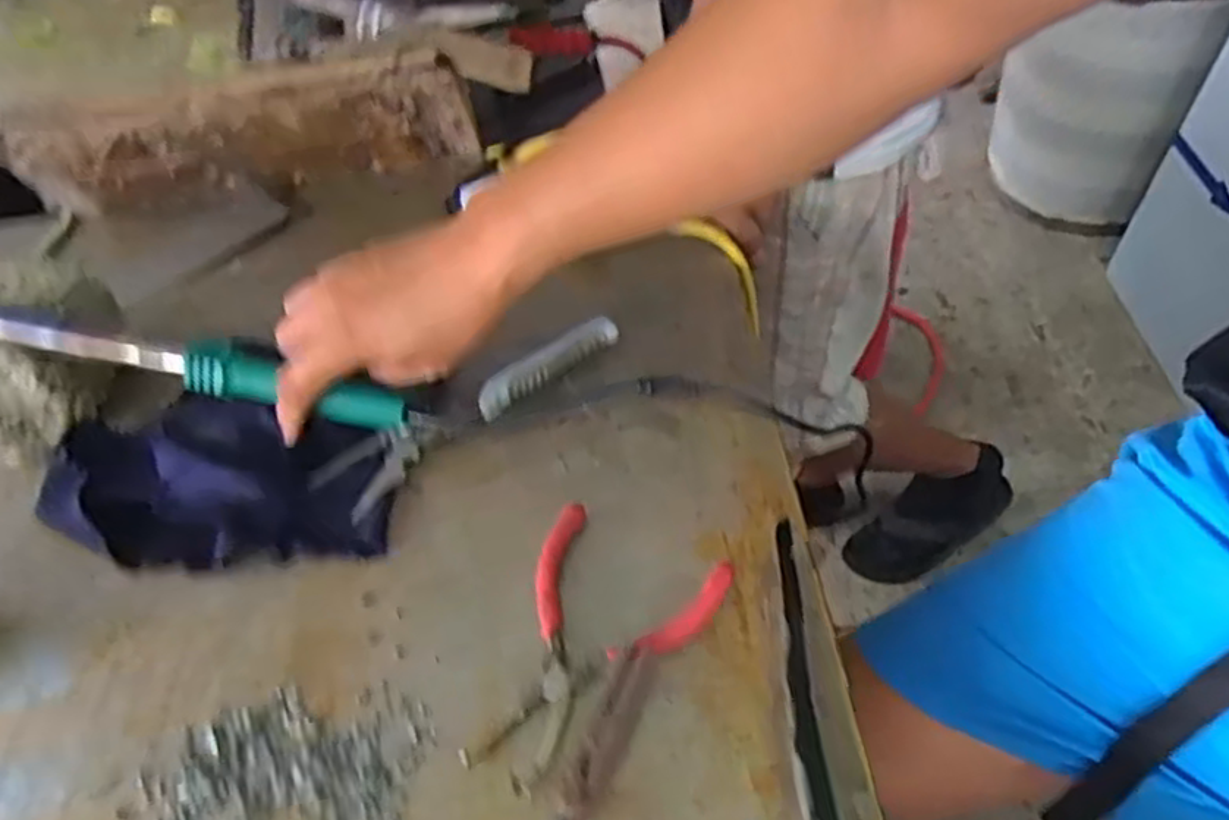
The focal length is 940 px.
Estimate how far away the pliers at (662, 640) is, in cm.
46.9
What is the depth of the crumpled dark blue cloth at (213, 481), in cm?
54.2
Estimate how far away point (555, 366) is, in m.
0.572
